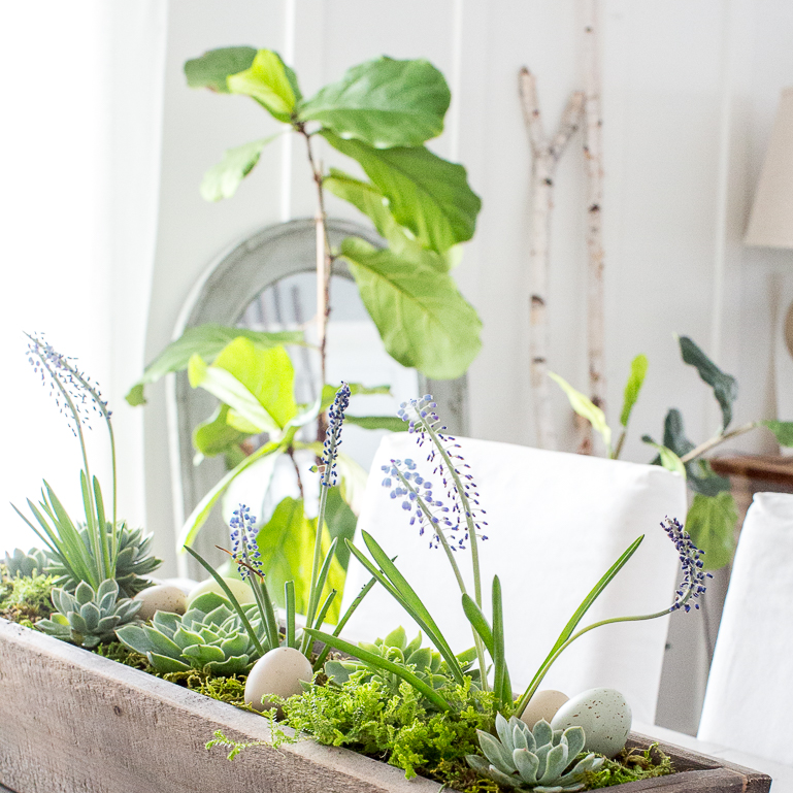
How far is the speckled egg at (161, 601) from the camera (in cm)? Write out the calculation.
Opposite edges: (137, 613), (187, 604)
Actual size ≈ 4.3 cm
Apparent size = √((187 − 137)² + (613 − 604)²) = 51 px
Focal length ≈ 1410 px
Depth = focal length × actual size ÷ apparent size = 1410 × 4.3 ÷ 51 = 118.9 cm
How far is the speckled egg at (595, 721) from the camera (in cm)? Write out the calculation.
Opposite edges: (558, 709), (623, 747)
Actual size ≈ 4.6 cm
Apparent size = √((623 − 558)² + (747 − 709)²) = 75 px
Depth = focal length × actual size ÷ apparent size = 1410 × 4.6 ÷ 75 = 86.5 cm
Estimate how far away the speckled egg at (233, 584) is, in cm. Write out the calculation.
Opposite edges: (188, 595), (253, 592)
Actual size ≈ 5.7 cm
Apparent size = √((253 − 188)² + (595 − 592)²) = 65 px
Depth = focal length × actual size ÷ apparent size = 1410 × 5.7 ÷ 65 = 123.6 cm
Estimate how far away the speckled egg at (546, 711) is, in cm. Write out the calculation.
Opposite edges: (561, 691), (529, 728)
Actual size ≈ 3.1 cm
Apparent size = √((561 − 529)² + (728 − 691)²) = 49 px
Depth = focal length × actual size ÷ apparent size = 1410 × 3.1 ÷ 49 = 89.2 cm
